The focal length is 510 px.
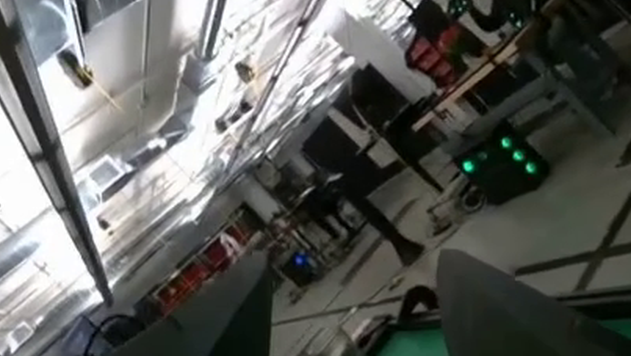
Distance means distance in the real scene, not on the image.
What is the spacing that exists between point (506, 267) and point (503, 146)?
1017mm

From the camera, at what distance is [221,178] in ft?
18.384

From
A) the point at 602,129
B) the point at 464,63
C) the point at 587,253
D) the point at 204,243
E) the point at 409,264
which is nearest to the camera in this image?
the point at 587,253

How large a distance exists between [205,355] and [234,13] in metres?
5.575

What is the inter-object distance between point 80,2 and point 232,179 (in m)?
2.905

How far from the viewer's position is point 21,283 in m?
4.809

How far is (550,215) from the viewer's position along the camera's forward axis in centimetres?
303.9

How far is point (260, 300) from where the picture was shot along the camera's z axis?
0.077 meters

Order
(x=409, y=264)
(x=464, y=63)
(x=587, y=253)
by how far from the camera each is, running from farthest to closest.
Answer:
1. (x=409, y=264)
2. (x=464, y=63)
3. (x=587, y=253)

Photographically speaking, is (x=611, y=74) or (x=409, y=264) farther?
(x=409, y=264)

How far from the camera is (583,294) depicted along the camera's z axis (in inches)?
18.82

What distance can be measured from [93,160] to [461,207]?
12.095 feet

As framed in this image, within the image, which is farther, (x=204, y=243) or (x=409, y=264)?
(x=204, y=243)

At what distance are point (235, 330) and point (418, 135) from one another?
488.4cm

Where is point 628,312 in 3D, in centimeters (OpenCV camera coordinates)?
(26.4, 11.3, 42.2)

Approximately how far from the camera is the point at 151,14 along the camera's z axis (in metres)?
4.253

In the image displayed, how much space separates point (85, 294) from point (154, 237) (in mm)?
857

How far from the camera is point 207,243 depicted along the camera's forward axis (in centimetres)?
548.7

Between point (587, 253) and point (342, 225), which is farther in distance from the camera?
point (342, 225)

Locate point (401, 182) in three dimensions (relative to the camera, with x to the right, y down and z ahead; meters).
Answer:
(0.962, 0.053, 5.690)

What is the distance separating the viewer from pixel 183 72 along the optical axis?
5.503 metres

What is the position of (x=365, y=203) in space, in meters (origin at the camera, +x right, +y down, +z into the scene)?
(0.450, 0.227, 4.584)

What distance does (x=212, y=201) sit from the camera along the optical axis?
5.581 meters
